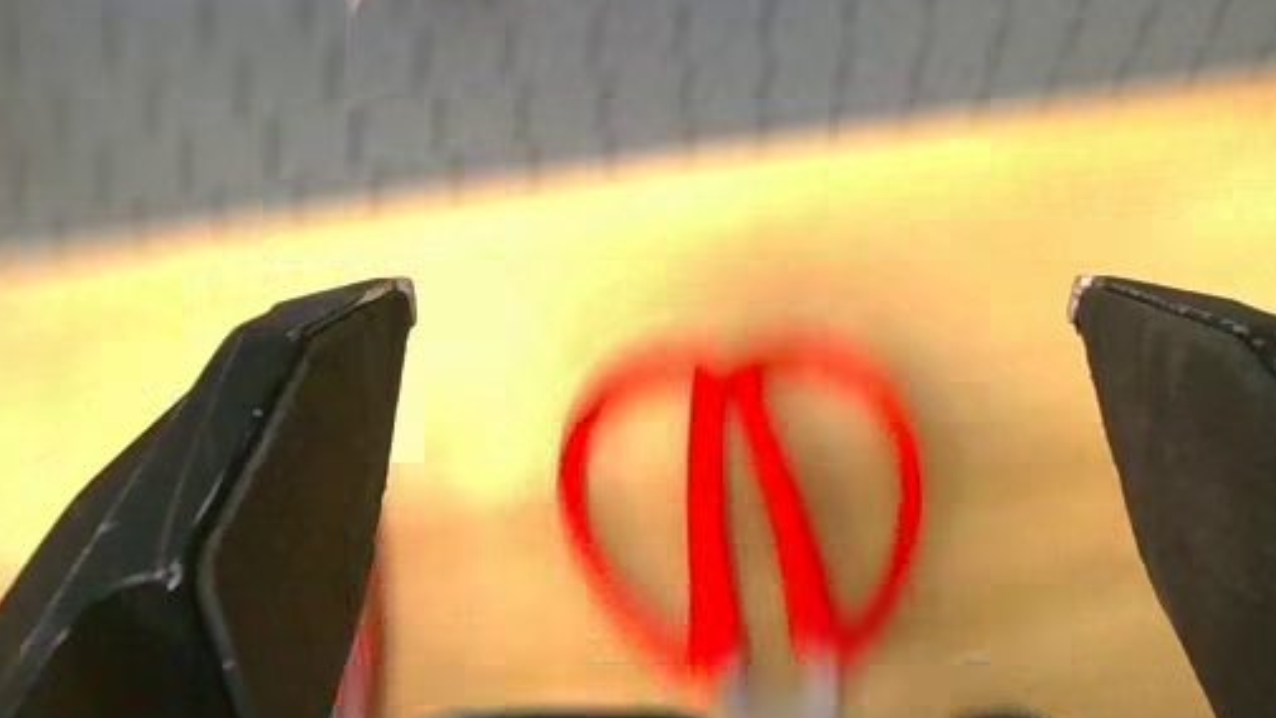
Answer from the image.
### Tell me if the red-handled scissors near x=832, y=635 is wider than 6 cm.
yes

